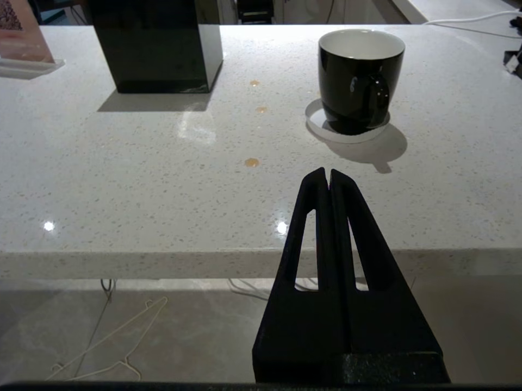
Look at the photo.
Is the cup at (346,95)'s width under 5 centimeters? no
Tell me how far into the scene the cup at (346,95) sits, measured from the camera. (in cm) 36.9 centimeters
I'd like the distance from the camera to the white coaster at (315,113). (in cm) 43.3 centimeters
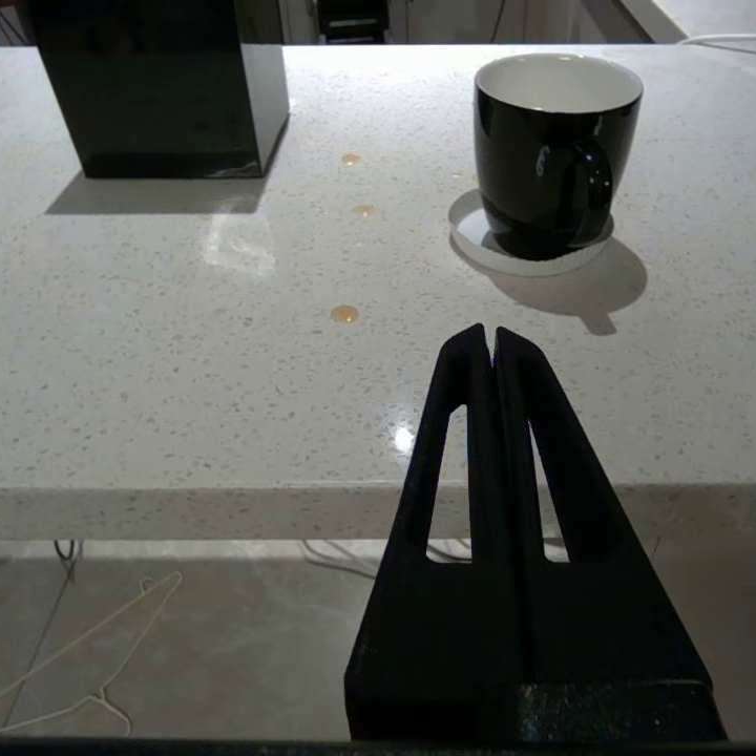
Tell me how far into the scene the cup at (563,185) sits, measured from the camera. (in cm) 35.5 centimeters
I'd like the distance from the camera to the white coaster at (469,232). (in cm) 42.5 centimeters
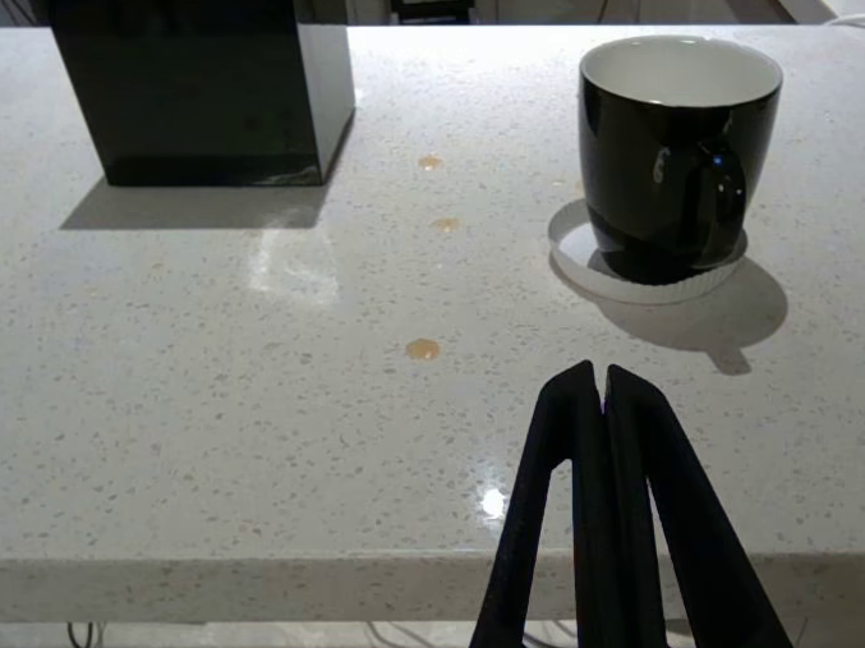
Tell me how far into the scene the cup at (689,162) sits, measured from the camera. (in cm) 35.1 centimeters
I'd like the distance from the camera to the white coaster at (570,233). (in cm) 43.6 centimeters
